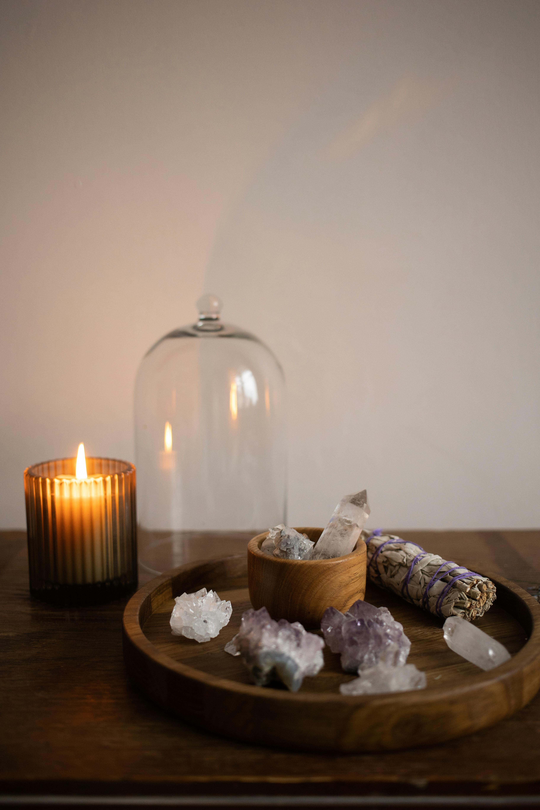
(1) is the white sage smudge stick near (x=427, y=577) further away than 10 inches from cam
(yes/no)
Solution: Yes.
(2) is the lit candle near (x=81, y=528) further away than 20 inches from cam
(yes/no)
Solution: Yes.
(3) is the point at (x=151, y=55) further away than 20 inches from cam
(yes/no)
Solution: Yes.
